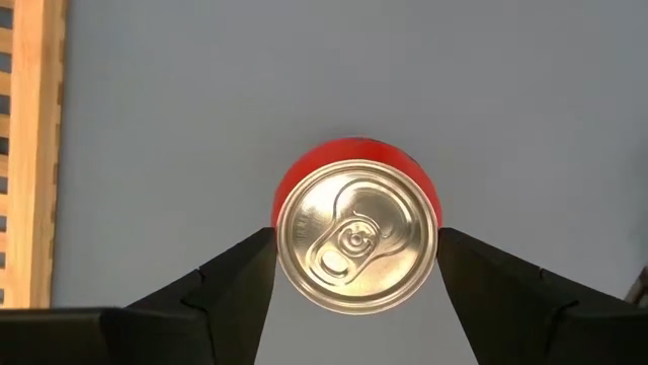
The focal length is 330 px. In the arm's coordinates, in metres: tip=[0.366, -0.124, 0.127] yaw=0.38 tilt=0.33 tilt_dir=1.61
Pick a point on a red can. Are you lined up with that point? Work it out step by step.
Red can: pixel (356, 238)
Going straight down, the gripper lands at: (351, 236)
Gap right in the image: about 0.002 m
Gap up in the image: about -0.001 m
Image right, in the arm's axes = (cos(yaw), sin(yaw)) = (cos(0.38), sin(0.38)) = (0.929, 0.371)
Image up, in the arm's axes = (-sin(yaw), cos(yaw)) = (-0.371, 0.929)
Move = gap right * image right + gap up * image up = 0.002 * (0.929, 0.371) + (-0.001) * (-0.371, 0.929) = (0.002, 0.000) m
Target = tip + move = (0.366, -0.124) + (0.002, 0.000) = (0.368, -0.124) m
Distance to move = sqrt(0.002^2 + 0.000^2) = 0.002 m
Lined up (within 0.02 m)? 0.002 < 0.02, so yes
